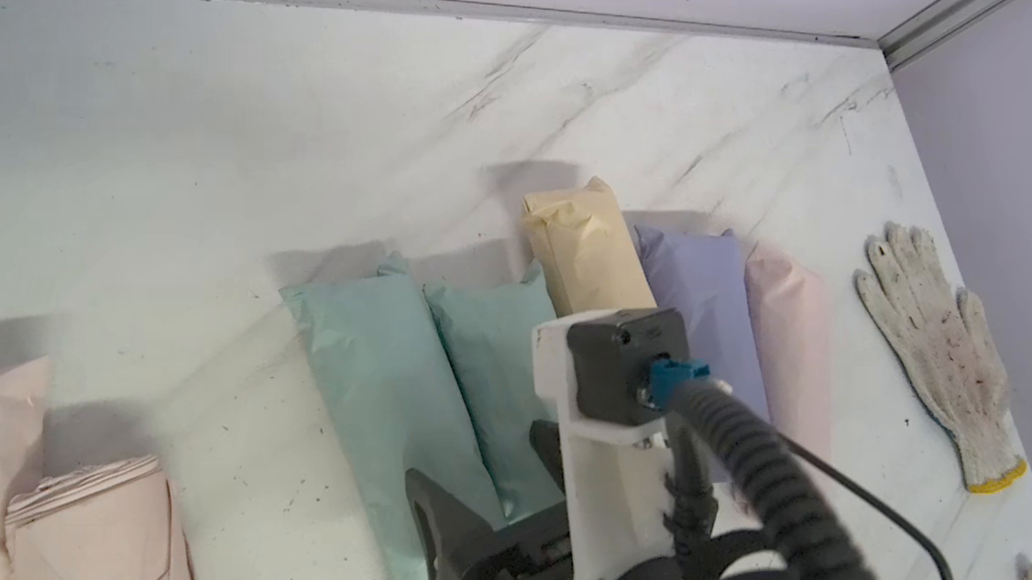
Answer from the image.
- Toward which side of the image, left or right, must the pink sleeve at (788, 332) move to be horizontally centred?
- left
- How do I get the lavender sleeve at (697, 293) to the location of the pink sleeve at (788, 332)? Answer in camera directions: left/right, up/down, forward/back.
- right 6.9 cm, down 2.4 cm and forward 1.3 cm
